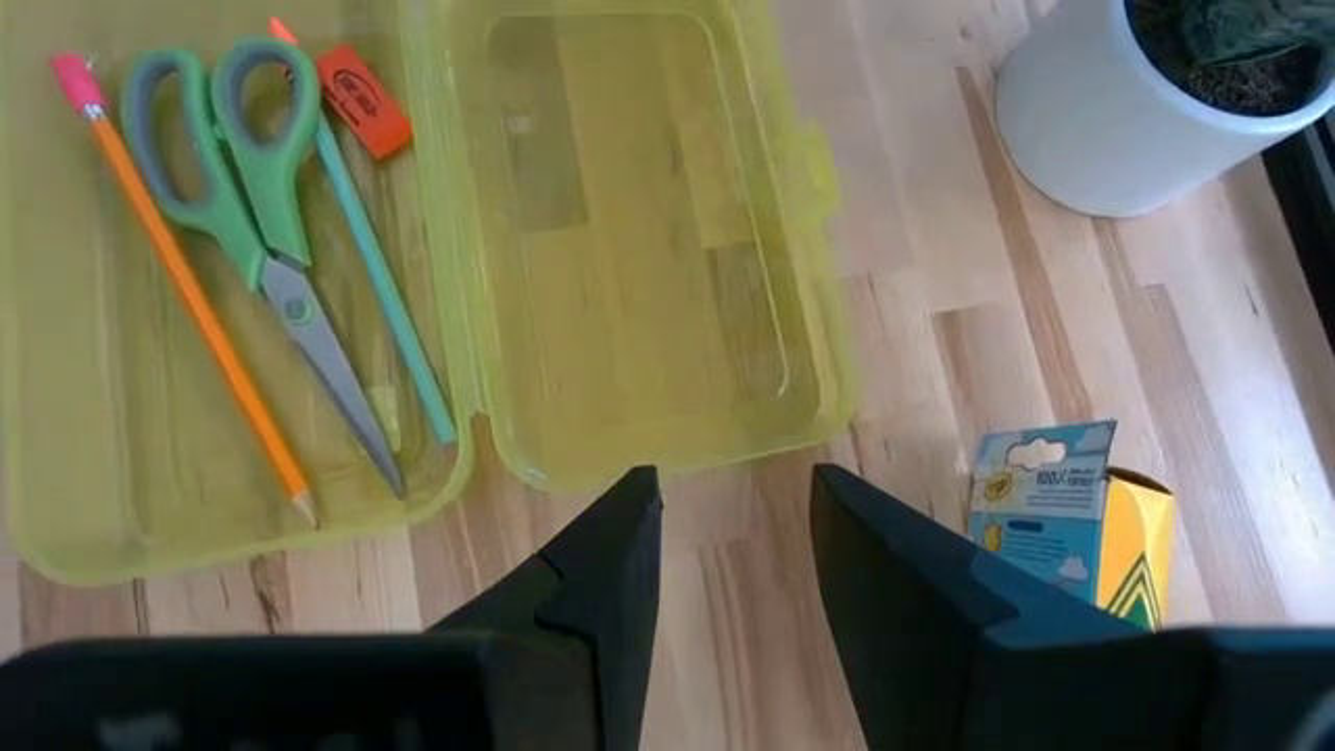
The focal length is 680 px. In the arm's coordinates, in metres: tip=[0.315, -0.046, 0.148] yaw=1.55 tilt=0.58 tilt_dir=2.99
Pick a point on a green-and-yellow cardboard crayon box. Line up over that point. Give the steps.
Green-and-yellow cardboard crayon box: at (1069, 514)
Going straight down, the gripper lands at: (669, 515)
Offset right in the image: about 0.124 m
Offset up in the image: about -0.001 m
Image right, in the arm's axes = (cos(yaw), sin(yaw)) = (cos(1.55), sin(1.55)) = (0.021, 1.000)
Image up, in the arm's axes = (-sin(yaw), cos(yaw)) = (-1.000, 0.021)
Move = offset right * image right + offset up * image up = 0.124 * (0.021, 1.000) + (-0.001) * (-1.000, 0.021) = (0.004, 0.124) m
Goal = tip + move = (0.315, -0.046) + (0.004, 0.124) = (0.319, 0.078) m
Length of the move = sqrt(0.004^2 + 0.124^2) = 0.124 m
Lined up before the move (within 0.02 m)? 0.124 >= 0.02, so no
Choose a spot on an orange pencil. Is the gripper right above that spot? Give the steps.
Orange pencil: at (80, 86)
Going straight down, the gripper lands at: (669, 515)
Offset right in the image: about -0.221 m
Offset up in the image: about 0.155 m
Image right, in the arm's axes = (cos(yaw), sin(yaw)) = (cos(1.55), sin(1.55)) = (0.021, 1.000)
Image up, in the arm's axes = (-sin(yaw), cos(yaw)) = (-1.000, 0.021)
Move = offset right * image right + offset up * image up = -0.221 * (0.021, 1.000) + 0.155 * (-1.000, 0.021) = (-0.160, -0.218) m
Goal = tip + move = (0.315, -0.046) + (-0.160, -0.218) = (0.155, -0.264) m
Length of the move = sqrt((-0.160)^2 + (-0.218)^2) = 0.270 m
Lined up (within 0.02 m)? 0.270 >= 0.02, so no
